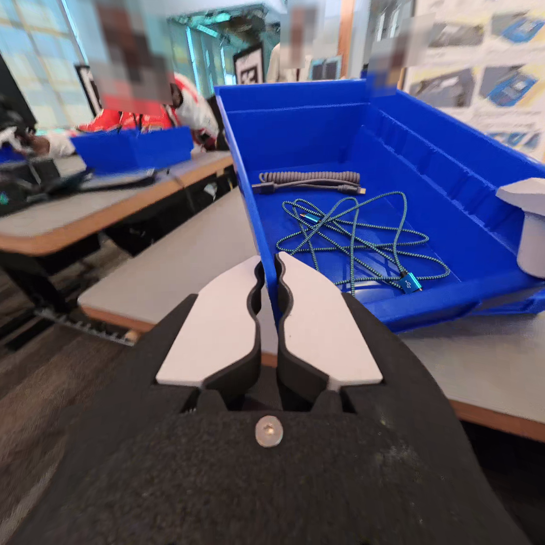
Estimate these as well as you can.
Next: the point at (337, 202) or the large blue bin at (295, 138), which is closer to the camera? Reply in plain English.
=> Of the two, the point at (337, 202) and the large blue bin at (295, 138), the one nearest the camera is the point at (337, 202).
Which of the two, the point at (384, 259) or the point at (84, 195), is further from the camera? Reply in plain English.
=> Of the point at (384, 259) and the point at (84, 195), the one with the larger depth is the point at (84, 195).
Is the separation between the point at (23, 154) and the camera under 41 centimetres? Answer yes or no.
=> no
